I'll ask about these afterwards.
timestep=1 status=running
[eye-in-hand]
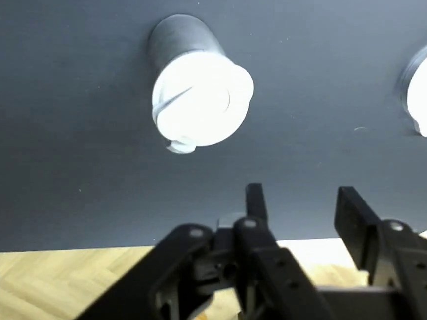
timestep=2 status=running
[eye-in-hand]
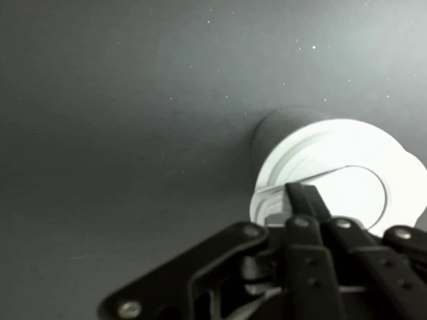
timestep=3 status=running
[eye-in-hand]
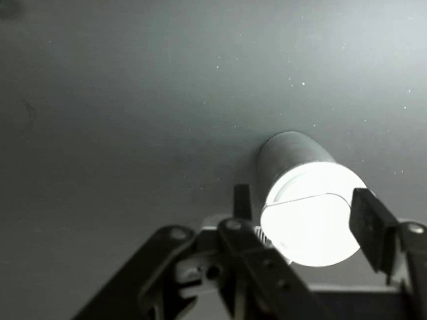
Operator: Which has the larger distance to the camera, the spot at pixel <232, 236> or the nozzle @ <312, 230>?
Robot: The nozzle @ <312, 230>
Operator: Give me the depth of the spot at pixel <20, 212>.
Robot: 573 millimetres
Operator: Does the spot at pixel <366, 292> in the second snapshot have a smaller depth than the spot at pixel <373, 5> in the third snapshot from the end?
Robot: Yes
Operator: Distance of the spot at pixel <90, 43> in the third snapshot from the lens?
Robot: 517 millimetres
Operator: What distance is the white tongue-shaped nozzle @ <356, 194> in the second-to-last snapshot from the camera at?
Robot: 183 millimetres
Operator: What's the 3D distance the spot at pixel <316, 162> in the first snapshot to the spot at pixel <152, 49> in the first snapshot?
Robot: 362 millimetres
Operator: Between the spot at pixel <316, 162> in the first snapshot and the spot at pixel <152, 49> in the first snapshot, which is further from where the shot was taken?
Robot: The spot at pixel <316, 162> in the first snapshot
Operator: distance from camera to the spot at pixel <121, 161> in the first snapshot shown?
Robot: 605 millimetres
